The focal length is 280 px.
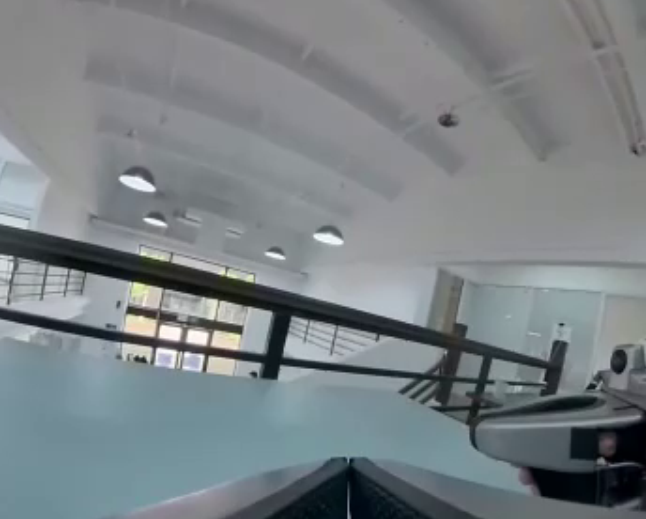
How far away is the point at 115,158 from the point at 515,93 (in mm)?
6772

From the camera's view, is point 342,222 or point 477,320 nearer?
point 477,320

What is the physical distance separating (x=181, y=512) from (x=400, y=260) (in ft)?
17.106

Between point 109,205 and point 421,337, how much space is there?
23.367 ft

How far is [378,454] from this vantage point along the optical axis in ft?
1.463

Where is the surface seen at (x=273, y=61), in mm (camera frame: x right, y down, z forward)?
(-595, -2332, 3102)

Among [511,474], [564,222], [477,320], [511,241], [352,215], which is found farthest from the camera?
[352,215]

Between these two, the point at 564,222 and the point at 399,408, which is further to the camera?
the point at 564,222

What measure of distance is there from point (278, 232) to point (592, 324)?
6794 mm

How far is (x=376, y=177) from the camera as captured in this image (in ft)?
17.064

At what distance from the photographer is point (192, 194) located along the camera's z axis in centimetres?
625.5

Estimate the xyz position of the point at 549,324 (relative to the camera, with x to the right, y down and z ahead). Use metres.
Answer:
(3.981, 0.999, 4.043)

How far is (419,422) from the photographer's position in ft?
2.257

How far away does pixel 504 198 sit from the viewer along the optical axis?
3.656 m

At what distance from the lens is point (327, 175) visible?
5348mm

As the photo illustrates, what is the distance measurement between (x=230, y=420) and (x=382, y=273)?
539.6 cm

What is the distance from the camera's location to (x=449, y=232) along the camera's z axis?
433.1 cm

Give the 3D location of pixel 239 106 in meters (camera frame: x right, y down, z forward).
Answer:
(-1.274, -2.361, 4.182)

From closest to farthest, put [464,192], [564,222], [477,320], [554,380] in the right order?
[554,380] < [564,222] < [464,192] < [477,320]

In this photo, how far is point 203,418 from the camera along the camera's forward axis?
457 mm

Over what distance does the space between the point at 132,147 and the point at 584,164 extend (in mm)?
7171

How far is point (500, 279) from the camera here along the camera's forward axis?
16.010 ft

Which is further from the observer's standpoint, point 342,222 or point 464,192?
point 342,222
